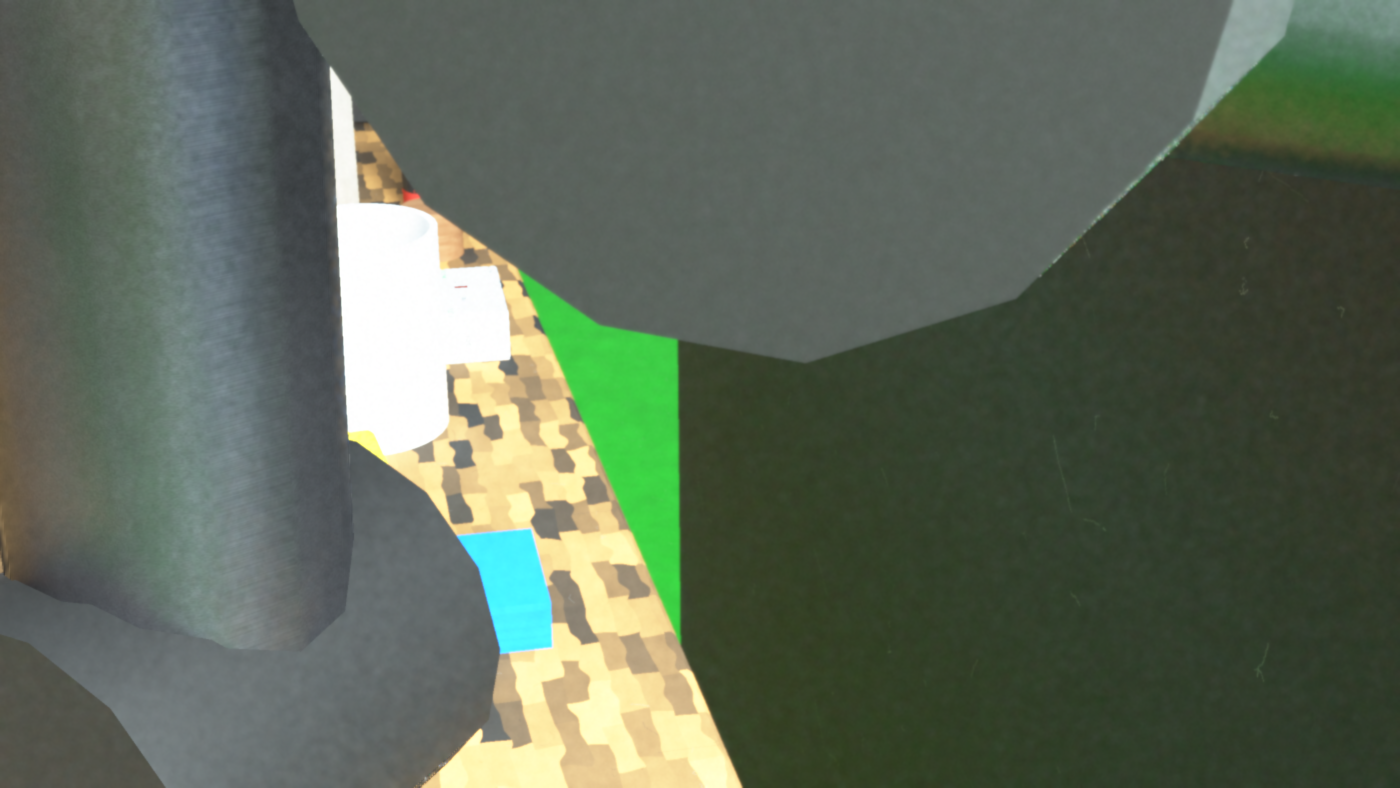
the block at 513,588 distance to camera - 76.3cm
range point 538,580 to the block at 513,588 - 1.1cm
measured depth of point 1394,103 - 20.3cm
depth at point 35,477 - 42.4cm
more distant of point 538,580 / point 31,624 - point 538,580
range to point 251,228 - 40.7cm
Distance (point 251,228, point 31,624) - 10.2cm
